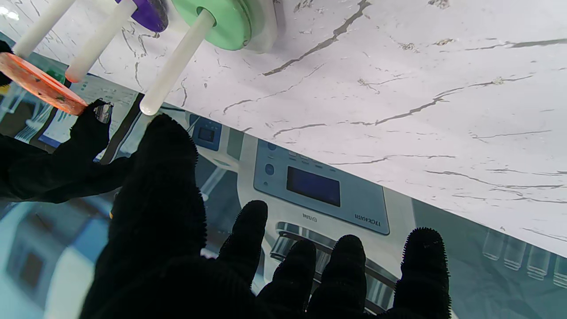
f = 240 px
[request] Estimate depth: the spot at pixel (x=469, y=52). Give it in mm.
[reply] 124 mm
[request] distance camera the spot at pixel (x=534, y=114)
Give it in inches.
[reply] 5.4 in
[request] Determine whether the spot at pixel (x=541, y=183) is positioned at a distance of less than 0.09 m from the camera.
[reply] No
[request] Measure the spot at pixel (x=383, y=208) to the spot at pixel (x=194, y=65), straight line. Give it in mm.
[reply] 455 mm
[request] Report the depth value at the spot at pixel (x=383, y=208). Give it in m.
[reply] 0.519 m
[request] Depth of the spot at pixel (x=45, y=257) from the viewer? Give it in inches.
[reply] 22.3 in
